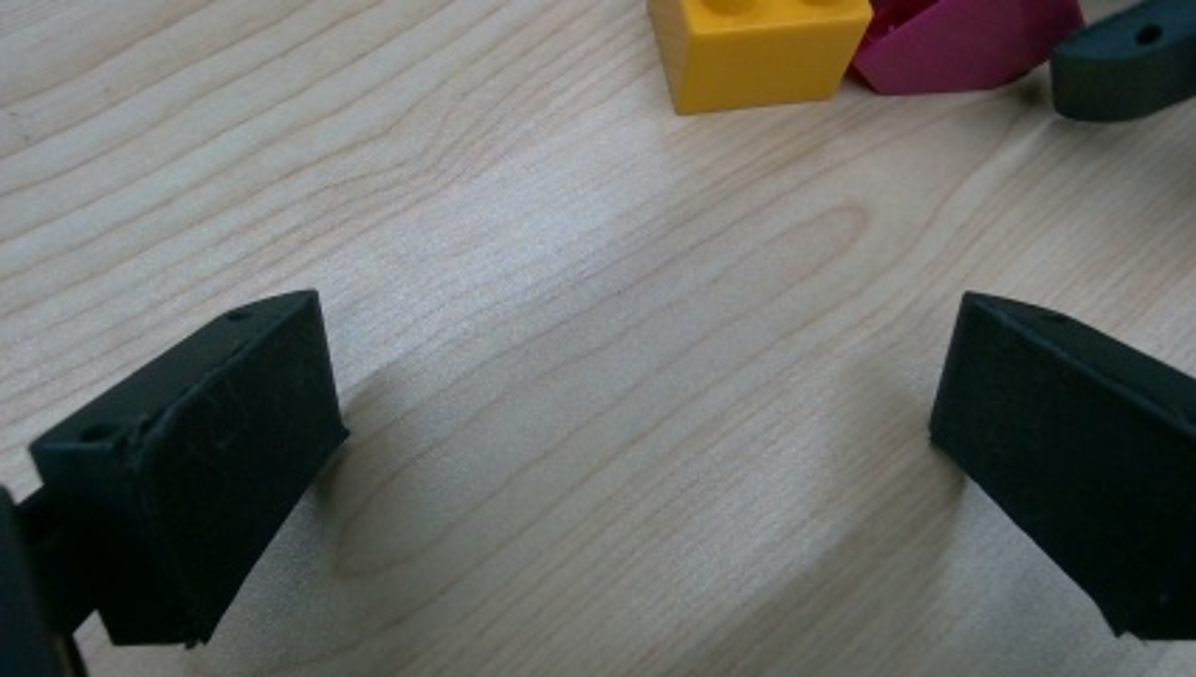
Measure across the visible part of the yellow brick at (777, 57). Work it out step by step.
True size ≈ 3.3 cm
Edges: (664, 57), (850, 57)
Size in the image = 850 − 664 = 186 px
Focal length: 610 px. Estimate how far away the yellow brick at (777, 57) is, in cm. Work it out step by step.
Distance = focal length × true size ÷ size in the image = 610 × 3.3 ÷ 186 = 10.8 cm
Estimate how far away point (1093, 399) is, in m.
0.061
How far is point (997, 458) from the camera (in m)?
0.075
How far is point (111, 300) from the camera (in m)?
0.102
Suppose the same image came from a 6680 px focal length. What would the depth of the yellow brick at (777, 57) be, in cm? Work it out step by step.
Distance = focal length × true size ÷ size in the image = 6680 × 3.3 ÷ 186 = 118.5 cm
